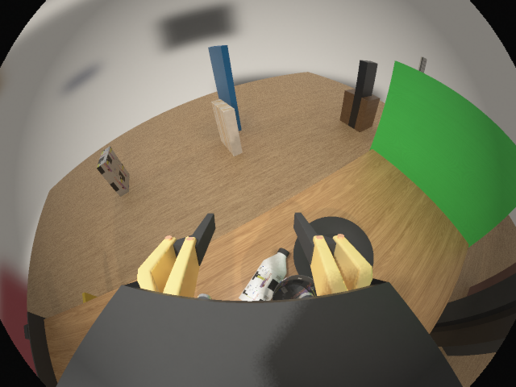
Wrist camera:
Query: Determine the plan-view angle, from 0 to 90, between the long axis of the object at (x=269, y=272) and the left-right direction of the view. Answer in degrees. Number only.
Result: 58
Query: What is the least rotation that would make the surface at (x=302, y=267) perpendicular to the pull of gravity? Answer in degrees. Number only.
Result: 17
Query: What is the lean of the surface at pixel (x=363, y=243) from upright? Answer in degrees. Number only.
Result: 73
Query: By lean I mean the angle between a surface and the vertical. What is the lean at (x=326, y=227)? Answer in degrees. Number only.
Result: 72
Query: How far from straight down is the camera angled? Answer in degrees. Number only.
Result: 39
